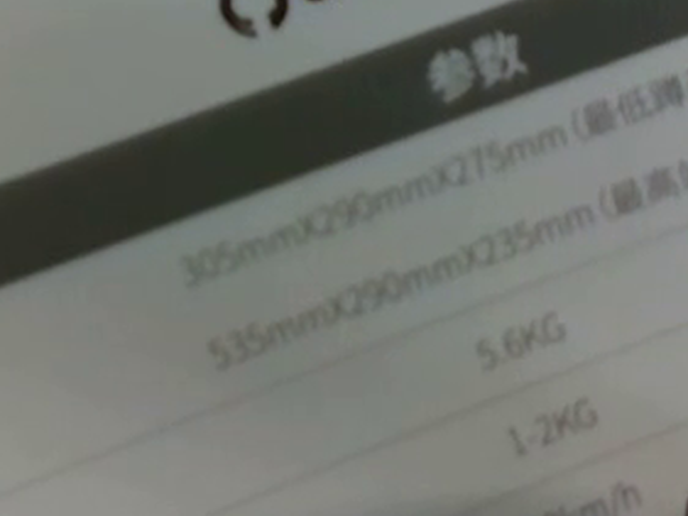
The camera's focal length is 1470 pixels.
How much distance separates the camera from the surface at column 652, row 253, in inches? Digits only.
4.9
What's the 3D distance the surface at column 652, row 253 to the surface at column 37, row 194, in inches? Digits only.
2.0
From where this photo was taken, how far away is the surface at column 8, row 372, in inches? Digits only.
4.3
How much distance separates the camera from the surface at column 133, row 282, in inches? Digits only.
4.4
